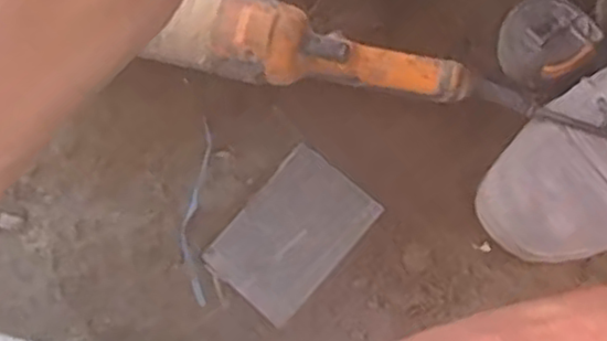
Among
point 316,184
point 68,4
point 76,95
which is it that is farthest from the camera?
point 316,184

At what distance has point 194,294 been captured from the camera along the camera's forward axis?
0.562 m

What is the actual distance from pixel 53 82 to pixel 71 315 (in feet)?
0.846

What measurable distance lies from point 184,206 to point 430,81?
0.717 feet

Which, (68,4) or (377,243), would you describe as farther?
(377,243)

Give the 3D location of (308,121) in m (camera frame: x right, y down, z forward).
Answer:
(0.004, -0.040, 0.588)

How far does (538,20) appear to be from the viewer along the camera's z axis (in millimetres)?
567

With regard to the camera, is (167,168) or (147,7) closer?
(147,7)

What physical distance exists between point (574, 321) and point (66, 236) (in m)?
0.407

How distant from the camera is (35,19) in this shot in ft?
1.069

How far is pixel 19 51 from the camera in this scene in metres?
0.332

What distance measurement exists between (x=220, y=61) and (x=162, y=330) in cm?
21.1

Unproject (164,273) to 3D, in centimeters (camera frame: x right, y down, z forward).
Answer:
(-10.9, 8.1, 57.0)

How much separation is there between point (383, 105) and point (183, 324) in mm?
234

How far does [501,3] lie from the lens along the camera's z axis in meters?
0.622

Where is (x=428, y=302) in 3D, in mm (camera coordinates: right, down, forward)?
(95, 101, 545)

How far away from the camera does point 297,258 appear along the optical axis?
1.805 ft

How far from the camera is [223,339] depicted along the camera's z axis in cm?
54.8

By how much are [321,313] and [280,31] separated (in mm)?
217

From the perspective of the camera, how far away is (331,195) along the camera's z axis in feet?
1.825

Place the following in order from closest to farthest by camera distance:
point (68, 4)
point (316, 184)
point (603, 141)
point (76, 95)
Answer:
1. point (68, 4)
2. point (76, 95)
3. point (603, 141)
4. point (316, 184)

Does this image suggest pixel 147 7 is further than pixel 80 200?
No

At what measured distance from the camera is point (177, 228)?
22.69 inches
